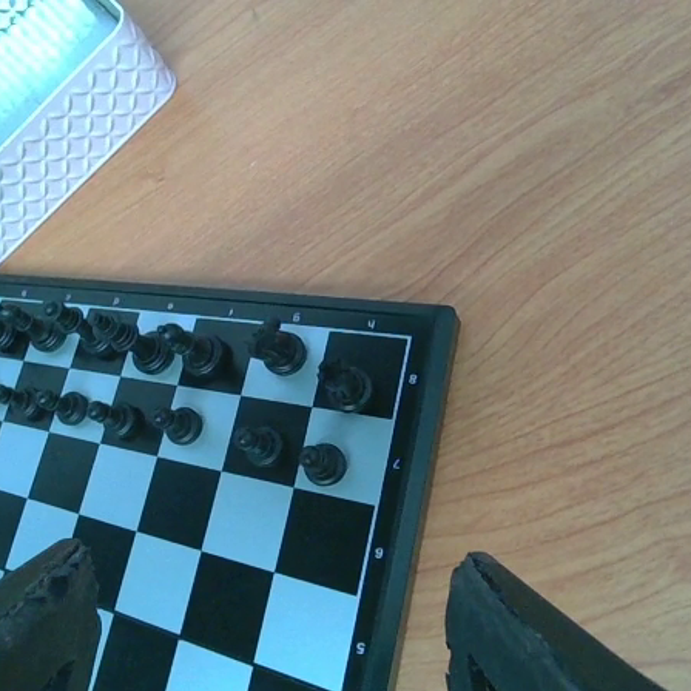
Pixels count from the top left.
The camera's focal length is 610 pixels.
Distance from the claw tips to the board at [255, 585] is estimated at 134 mm.
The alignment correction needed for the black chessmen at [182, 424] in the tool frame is 38 mm to the left and 60 mm down.
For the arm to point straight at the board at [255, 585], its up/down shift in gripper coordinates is 100 mm down.
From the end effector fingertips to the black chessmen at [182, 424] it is 152 mm.
